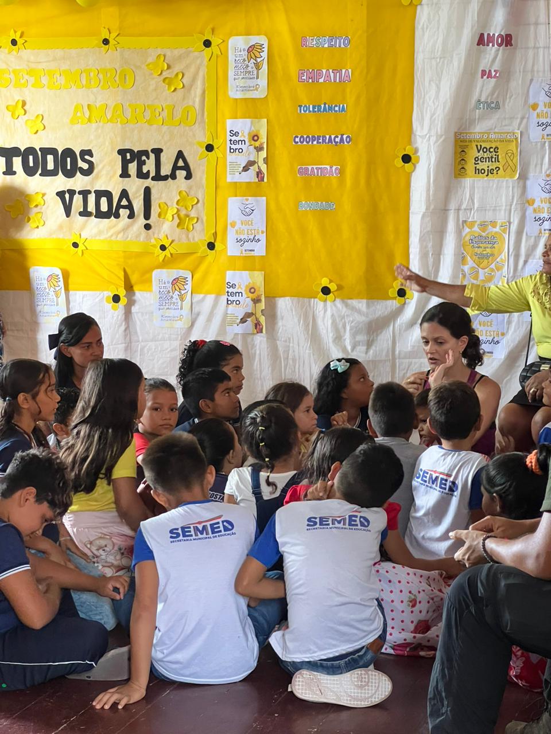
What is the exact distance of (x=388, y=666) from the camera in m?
2.68

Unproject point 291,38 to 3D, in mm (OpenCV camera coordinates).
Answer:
(89, -1849, 4902)

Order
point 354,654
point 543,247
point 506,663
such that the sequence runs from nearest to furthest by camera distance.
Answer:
point 506,663
point 354,654
point 543,247

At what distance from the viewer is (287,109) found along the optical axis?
4.98 meters

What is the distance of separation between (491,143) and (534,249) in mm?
620

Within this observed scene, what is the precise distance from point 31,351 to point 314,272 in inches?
73.1

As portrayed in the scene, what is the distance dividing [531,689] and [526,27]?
3.50 metres

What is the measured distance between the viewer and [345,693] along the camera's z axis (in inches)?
96.0

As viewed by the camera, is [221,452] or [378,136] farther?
[378,136]

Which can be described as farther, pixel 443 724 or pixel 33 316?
pixel 33 316

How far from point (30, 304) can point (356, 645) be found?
365cm

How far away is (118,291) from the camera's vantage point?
5.29 meters

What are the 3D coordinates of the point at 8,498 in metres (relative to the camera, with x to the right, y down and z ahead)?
(-0.75, 0.37, 2.44)

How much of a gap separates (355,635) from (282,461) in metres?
0.61

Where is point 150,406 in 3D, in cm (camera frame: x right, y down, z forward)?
(-51, 16, 356)

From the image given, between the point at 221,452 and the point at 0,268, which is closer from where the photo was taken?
the point at 221,452

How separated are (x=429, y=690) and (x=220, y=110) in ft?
12.4

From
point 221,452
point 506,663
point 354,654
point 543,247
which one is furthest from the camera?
point 543,247

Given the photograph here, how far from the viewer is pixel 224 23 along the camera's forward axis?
5.00m

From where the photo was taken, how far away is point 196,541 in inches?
96.9

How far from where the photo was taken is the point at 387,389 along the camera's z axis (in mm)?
3197

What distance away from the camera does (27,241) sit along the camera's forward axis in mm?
5414

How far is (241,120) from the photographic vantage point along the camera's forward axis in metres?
5.05
